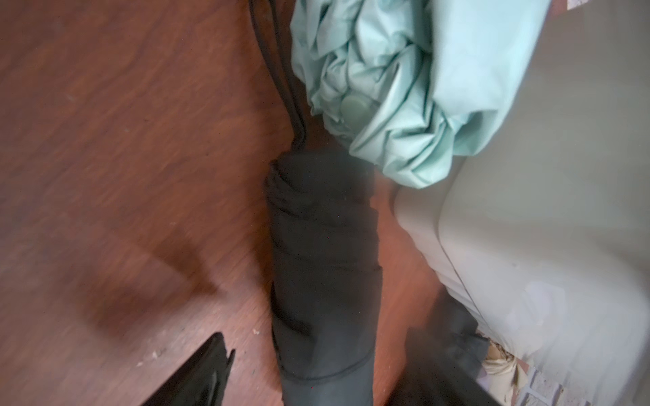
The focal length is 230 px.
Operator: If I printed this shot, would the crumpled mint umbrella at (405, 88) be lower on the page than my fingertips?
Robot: No.
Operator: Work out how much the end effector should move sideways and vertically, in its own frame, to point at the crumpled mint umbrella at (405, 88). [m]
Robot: It's 0.029 metres to the right and 0.087 metres up in the gripper's frame.
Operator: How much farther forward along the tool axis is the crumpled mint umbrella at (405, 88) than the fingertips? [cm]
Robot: Approximately 2.4 centimetres.
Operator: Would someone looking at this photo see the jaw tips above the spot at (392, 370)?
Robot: Yes.
